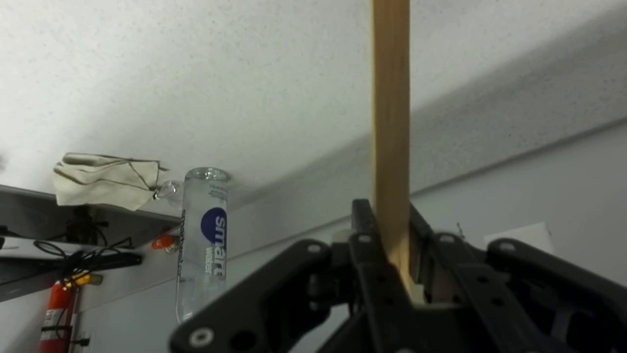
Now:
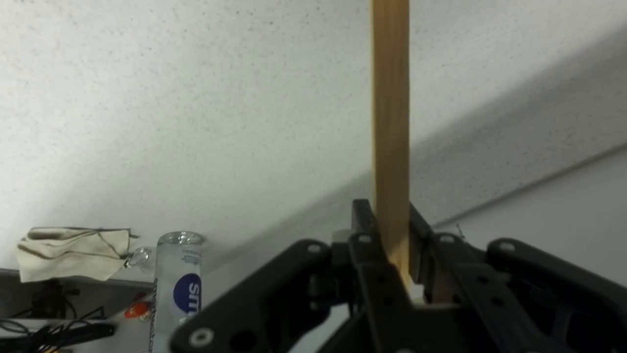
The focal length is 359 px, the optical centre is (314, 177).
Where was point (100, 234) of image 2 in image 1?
[130, 164]
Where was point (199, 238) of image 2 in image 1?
[225, 176]
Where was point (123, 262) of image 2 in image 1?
[152, 193]
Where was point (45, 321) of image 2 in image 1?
[78, 246]
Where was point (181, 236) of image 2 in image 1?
[208, 172]
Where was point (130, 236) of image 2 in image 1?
[159, 168]
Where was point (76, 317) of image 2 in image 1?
[107, 245]
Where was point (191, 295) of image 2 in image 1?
[217, 227]
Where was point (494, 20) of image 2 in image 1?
out of view
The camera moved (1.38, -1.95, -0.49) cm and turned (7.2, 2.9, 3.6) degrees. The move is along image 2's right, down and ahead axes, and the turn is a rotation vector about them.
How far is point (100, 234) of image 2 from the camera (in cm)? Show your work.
Same point in image 1: (130, 164)
Lens distortion: small
Corrected for the turn = (130, 164) rotated by (-7.2, -2.9, -3.6) degrees = (106, 222)
Shift in y = 222 - 234 = -12 px
Pixels from centre = 222 - 177 = 45 px
Depth = (focal length * move down - pixels from centre * move ahead) / shift = (359 * (-1.95) - 45 * (-0.49)) / (-12) = (-700.05 - (-22.05)) / (-12) = -678 / (-12) = 56.5 cm
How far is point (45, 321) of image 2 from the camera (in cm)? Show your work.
Same point in image 1: (78, 246)
Lens distortion: small
Corrected for the turn = (78, 246) rotated by (-7.2, -2.9, -3.6) degrees = (48, 314)
Shift in y = 314 - 321 = -7 px, too small to triangulate
Estimated depth ≈ 88.9 cm
